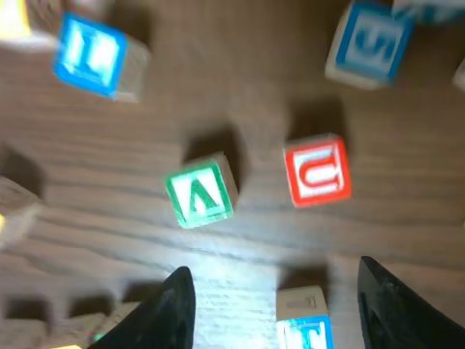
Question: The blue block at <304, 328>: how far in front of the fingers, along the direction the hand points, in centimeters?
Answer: 5.2cm

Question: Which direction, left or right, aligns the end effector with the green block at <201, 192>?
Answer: left

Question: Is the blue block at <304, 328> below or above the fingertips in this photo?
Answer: below

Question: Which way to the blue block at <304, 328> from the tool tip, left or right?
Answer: right

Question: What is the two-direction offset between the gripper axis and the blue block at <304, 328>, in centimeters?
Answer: right 2.1cm, down 8.1cm

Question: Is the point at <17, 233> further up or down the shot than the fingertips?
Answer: up

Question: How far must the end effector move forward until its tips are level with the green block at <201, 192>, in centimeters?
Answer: 7.1cm

